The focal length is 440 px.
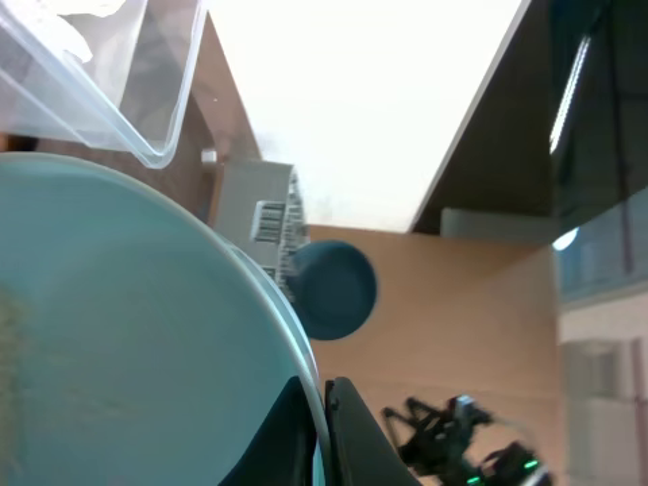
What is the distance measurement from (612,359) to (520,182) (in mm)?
1598

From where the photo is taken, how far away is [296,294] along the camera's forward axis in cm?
88.8

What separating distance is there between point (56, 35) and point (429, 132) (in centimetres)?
62.3

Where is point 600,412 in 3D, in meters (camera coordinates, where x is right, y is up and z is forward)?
(1.702, -1.046, 2.715)

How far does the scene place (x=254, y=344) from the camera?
12.5cm

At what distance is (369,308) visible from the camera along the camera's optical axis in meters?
0.828

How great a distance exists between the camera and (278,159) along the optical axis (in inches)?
35.40

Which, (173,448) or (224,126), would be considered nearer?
(173,448)

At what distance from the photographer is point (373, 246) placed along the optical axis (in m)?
1.261

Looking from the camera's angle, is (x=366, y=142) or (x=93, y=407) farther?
(x=366, y=142)

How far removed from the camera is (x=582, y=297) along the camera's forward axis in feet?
9.366

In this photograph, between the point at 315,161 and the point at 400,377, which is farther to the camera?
the point at 400,377

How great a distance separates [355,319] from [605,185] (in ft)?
8.150

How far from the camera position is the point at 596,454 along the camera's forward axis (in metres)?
2.751

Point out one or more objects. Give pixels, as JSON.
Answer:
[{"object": "bowl", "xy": [83, 324]}]

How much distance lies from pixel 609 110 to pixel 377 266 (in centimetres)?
225.8

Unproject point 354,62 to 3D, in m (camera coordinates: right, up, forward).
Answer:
(0.041, 0.244, 0.593)

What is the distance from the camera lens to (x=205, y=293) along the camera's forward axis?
128 millimetres
